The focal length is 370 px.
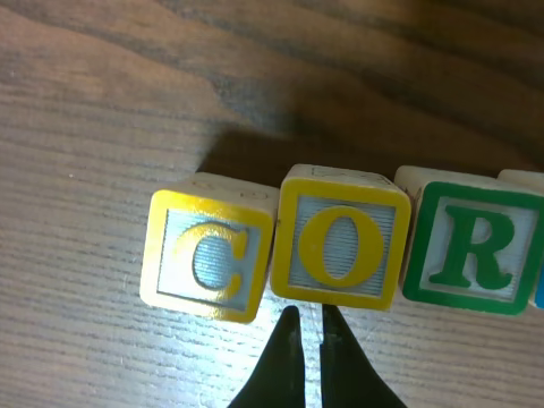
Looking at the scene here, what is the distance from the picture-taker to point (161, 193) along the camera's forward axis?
0.088 metres

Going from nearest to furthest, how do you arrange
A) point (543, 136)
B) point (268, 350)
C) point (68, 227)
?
point (268, 350) < point (543, 136) < point (68, 227)

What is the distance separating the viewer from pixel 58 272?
0.130 m

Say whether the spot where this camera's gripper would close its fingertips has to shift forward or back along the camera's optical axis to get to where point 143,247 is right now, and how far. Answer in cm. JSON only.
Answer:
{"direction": "forward", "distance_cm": 2.9}

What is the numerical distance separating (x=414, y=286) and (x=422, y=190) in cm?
2.3

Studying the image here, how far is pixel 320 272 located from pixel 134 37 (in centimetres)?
8.7

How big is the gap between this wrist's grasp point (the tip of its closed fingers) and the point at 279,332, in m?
0.019

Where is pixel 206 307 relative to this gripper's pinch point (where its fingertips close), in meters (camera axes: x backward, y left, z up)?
(0.003, 0.023, 0.009)

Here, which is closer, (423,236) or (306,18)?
(423,236)

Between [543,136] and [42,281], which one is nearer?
[543,136]

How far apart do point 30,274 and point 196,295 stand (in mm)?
75

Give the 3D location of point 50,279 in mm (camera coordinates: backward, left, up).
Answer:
(-131, 75, -26)

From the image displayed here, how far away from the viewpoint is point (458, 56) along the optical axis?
10.1cm

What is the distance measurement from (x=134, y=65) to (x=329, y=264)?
82 mm

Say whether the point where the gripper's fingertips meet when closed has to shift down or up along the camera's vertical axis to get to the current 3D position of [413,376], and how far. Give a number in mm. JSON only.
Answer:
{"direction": "down", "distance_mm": 24}

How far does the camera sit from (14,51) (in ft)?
0.382

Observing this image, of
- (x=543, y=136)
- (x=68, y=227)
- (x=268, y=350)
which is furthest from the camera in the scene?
(x=68, y=227)

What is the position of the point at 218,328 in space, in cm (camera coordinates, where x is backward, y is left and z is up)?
(-12.7, 1.8, -4.2)

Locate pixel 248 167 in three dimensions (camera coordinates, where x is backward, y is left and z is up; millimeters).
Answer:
(-114, 7, 11)

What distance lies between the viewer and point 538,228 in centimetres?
7.8

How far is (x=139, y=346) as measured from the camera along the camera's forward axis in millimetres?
132

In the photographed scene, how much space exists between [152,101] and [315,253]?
2.72 inches

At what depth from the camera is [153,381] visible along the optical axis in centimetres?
13.4

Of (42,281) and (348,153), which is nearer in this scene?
(348,153)

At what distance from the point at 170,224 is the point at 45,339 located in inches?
3.34

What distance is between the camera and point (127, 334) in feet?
0.431

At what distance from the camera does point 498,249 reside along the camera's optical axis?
0.263 feet
